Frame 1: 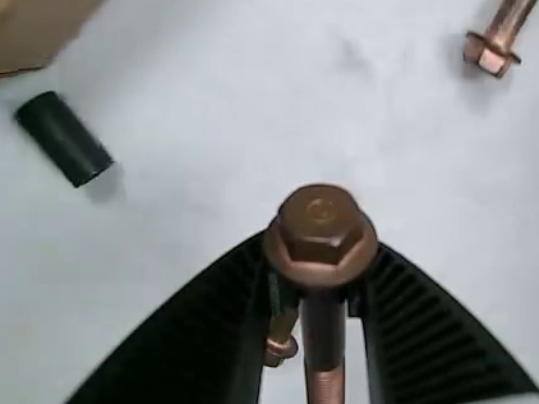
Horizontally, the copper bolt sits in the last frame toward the right.
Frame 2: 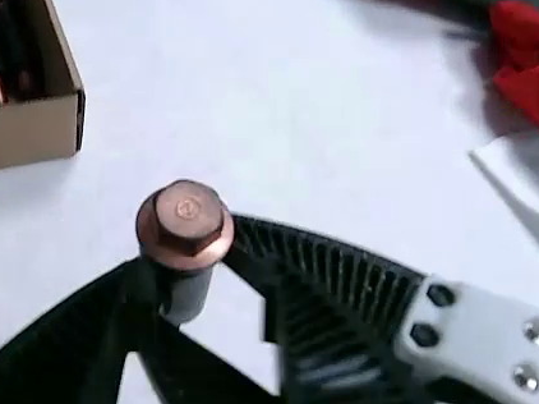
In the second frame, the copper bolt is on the left.
